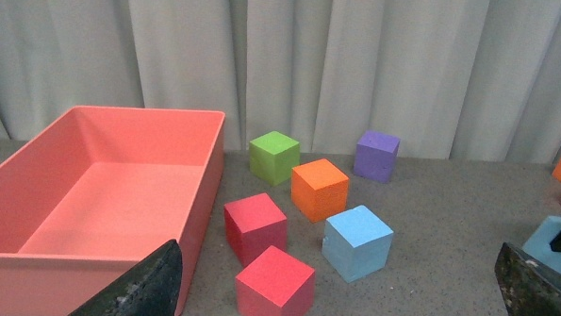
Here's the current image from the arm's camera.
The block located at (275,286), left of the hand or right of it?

left

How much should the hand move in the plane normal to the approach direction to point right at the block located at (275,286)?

left 1.4 in and down 8.1 in

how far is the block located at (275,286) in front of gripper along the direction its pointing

~7.6 in

